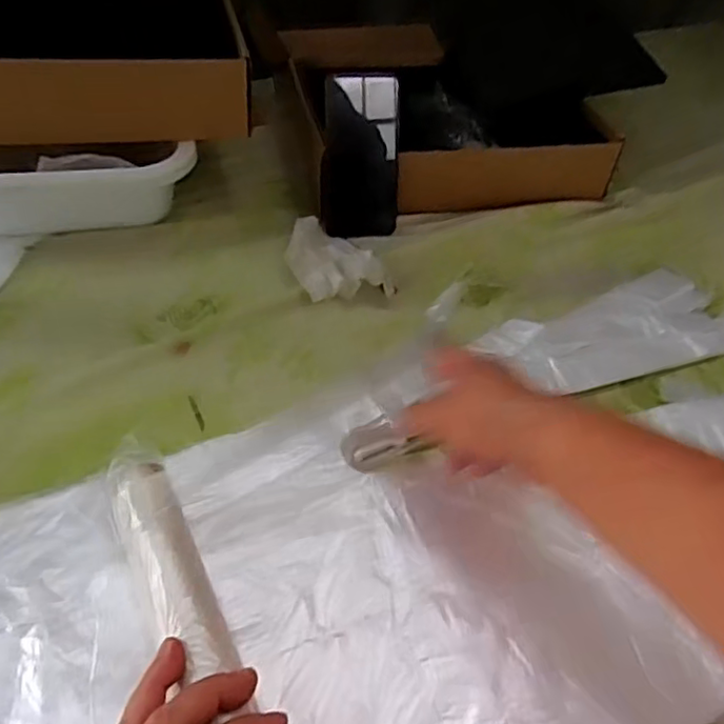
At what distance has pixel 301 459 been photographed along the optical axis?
48.2cm

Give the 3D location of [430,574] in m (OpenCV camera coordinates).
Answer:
(0.046, 0.141, 0.430)

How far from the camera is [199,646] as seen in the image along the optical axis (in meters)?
0.357

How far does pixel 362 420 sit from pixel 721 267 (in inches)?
18.36

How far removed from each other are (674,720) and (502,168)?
0.577 metres

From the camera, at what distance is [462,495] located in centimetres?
46.5

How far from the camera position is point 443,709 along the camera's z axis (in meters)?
0.375

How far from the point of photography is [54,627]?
1.260ft

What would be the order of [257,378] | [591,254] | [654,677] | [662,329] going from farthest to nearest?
[591,254] > [662,329] > [257,378] > [654,677]

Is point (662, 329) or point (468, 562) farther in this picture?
point (662, 329)

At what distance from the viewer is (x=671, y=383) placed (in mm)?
589

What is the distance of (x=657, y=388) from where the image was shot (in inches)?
22.97

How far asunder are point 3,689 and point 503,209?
2.146 ft

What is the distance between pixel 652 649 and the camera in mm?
400

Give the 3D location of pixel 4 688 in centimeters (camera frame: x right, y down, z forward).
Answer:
(-19.8, 18.1, 35.9)

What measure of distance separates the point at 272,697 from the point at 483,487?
197mm

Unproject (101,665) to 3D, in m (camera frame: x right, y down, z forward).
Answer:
(-0.149, 0.173, 0.370)

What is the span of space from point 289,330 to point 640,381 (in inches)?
12.73

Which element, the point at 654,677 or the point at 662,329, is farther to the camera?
the point at 662,329

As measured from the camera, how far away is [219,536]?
43.6 cm

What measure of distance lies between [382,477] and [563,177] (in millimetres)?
481

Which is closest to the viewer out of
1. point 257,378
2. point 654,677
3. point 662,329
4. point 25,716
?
point 25,716

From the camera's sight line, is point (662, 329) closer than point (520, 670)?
No
